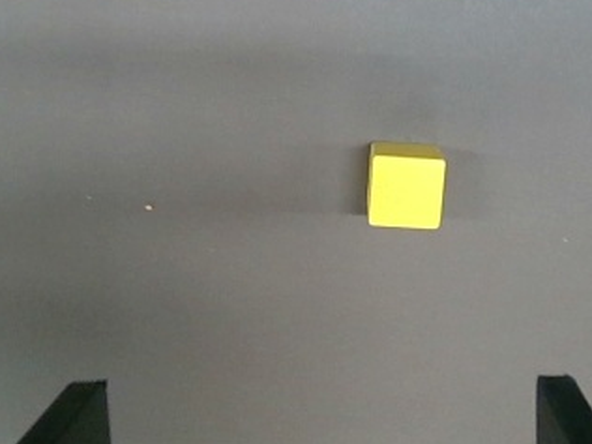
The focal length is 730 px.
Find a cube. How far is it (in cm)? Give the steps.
Location: (405, 188)
Edges: (366, 183), (444, 188)
Apparent size = √((444 − 366)² + (188 − 183)²) = 78 px
Real size ≈ 5.3 cm
Depth = focal length × real size ÷ apparent size = 730 × 5.3 ÷ 78 = 49.6 cm
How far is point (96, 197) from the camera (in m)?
0.54
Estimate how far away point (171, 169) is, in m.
0.54
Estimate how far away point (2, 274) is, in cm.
54.8
